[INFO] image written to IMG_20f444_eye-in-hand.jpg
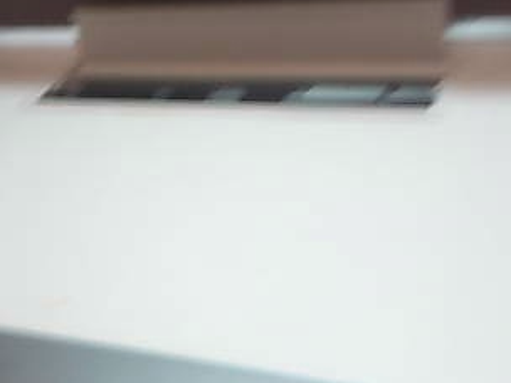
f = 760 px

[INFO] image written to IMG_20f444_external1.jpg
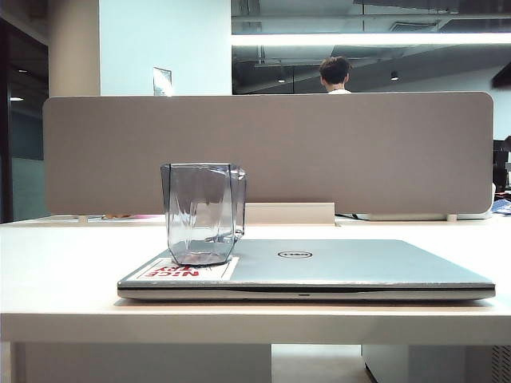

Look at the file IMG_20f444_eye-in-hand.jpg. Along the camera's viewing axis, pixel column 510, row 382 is 14.2 inches out.
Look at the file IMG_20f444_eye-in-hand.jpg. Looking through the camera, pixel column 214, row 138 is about 24.3 inches away.
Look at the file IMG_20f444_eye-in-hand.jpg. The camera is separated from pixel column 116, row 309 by 17.5 inches.
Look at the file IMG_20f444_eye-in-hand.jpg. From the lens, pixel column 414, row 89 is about 25.2 inches away.
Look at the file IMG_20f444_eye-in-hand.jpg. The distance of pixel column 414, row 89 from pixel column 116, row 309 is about 12.8 inches.
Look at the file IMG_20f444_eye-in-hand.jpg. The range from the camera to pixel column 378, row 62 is 27.3 inches.
